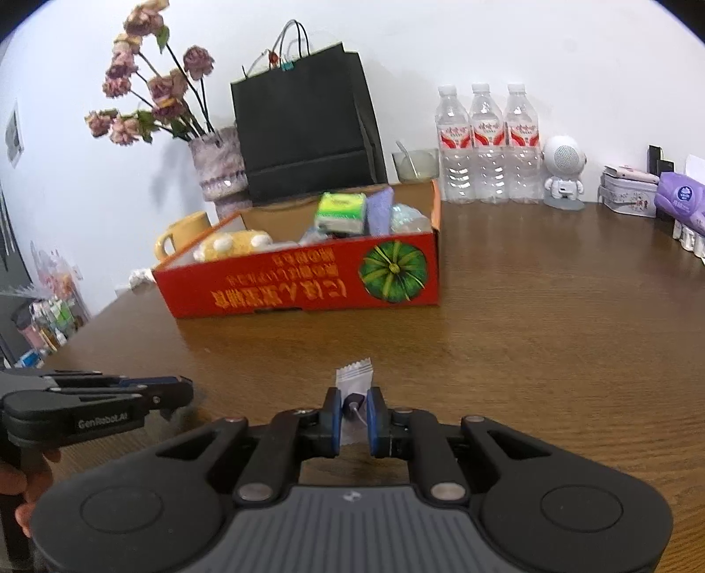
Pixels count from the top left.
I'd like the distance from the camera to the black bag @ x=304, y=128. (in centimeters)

50.7 cm

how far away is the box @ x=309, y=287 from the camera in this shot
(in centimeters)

30.5 cm

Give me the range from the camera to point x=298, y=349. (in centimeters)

27.5 cm

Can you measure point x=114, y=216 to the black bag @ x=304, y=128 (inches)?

35.5 in

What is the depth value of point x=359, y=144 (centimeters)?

49.1 cm

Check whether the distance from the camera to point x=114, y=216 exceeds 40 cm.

yes

